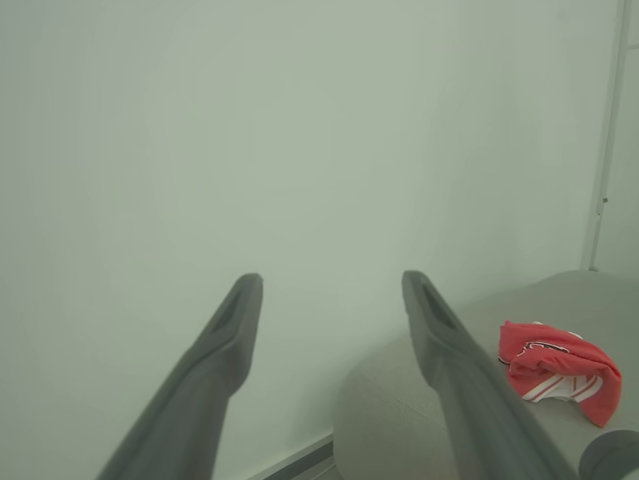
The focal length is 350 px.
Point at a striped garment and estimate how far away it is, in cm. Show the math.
Pixel: (558, 368)
Opposite edges: (548, 397), (571, 333)
Span in the image = sqrt((571 - 548)**2 + (397 - 333)**2) = 68 px
Actual span ~ 10.3 cm
Depth = focal length * actual span / span in the image = 350 * 10.3 / 68 = 53.0 cm
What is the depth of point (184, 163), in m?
0.56
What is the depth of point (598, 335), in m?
0.73
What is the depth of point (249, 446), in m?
0.77
